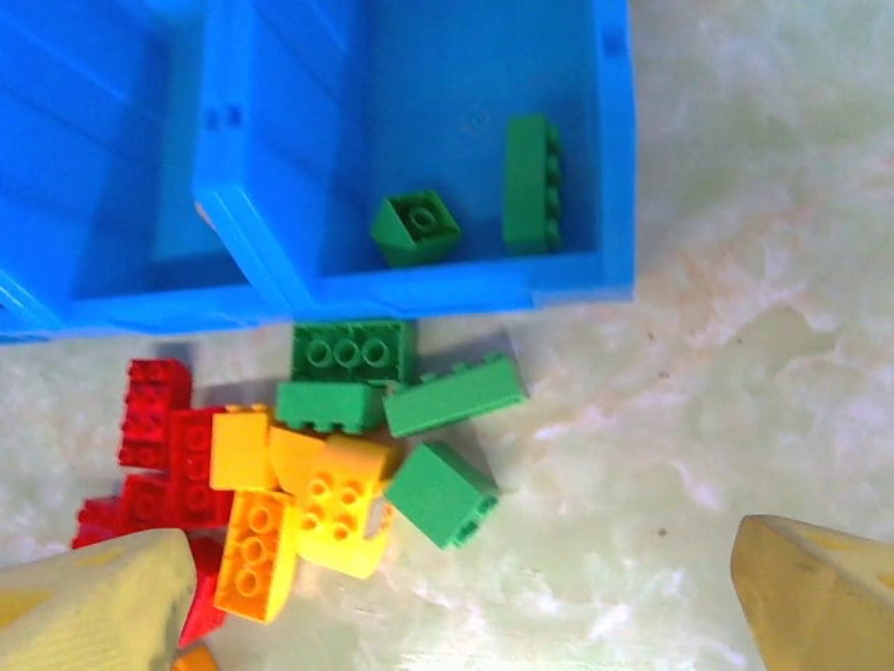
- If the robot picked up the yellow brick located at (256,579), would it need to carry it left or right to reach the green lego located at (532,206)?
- Right
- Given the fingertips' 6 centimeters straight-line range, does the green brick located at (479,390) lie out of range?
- Yes
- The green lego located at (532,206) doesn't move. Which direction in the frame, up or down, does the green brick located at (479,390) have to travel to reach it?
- Up
